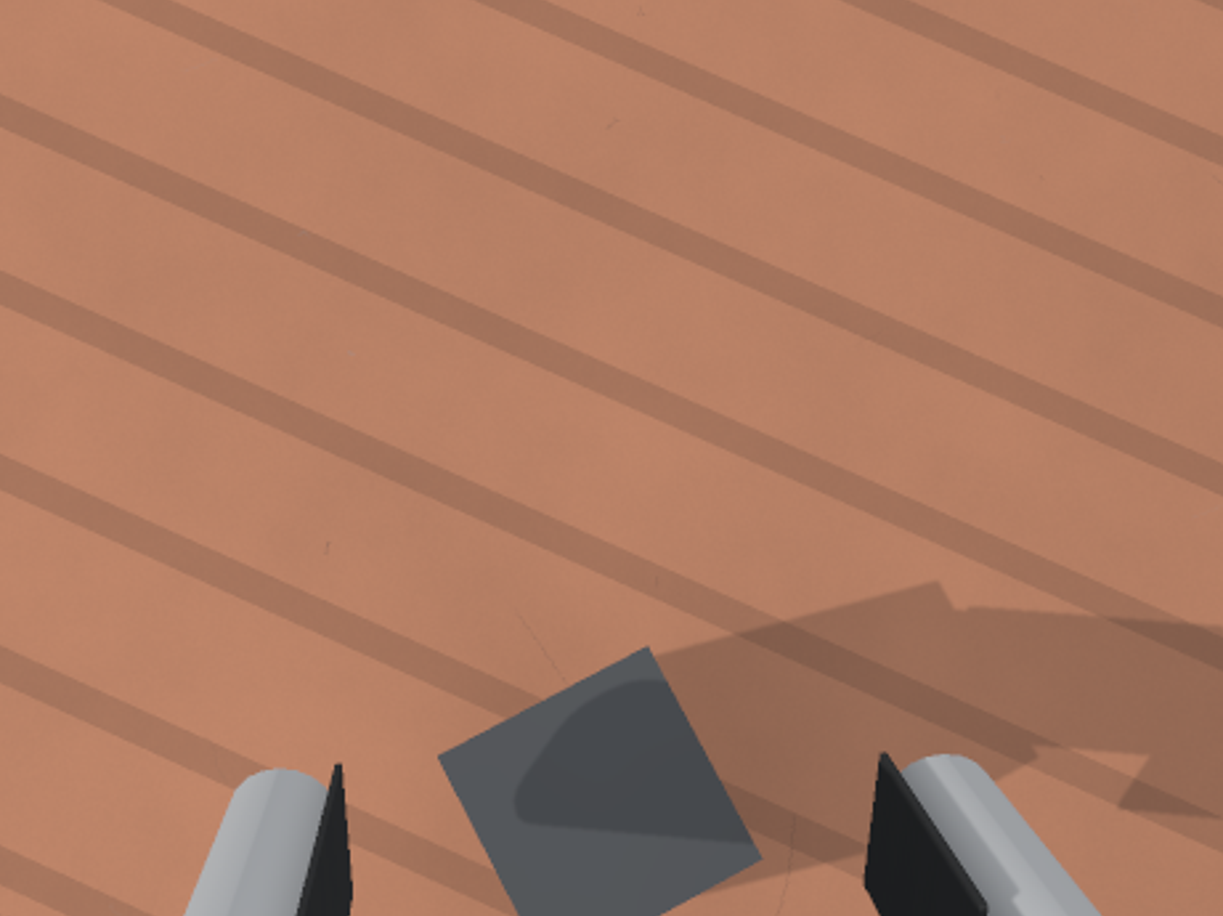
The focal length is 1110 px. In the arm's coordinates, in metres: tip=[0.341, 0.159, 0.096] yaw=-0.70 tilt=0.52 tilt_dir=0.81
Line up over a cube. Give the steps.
Cube: pixel (598, 811)
Going straight down, the gripper lands at: (587, 815)
Error right in the picture: about 0.002 m
Error up in the picture: about 0.001 m
Picture right, in the arm's axes = (cos(yaw), sin(yaw)) = (cos(-0.70), sin(-0.70)) = (0.765, -0.644)
Picture up, in the arm's axes = (-sin(yaw), cos(yaw)) = (0.644, 0.765)
Move = error right * picture right + error up * picture up = 0.002 * (0.765, -0.644) + 0.001 * (0.644, 0.765) = (0.002, -0.001) m
Target = tip + move = (0.341, 0.159) + (0.002, -0.001) = (0.343, 0.158) m
Distance to move = sqrt(0.002^2 + (-0.001)^2) = 0.002 m
Lined up before the move (within 0.02 m)? 0.002 < 0.02, so yes
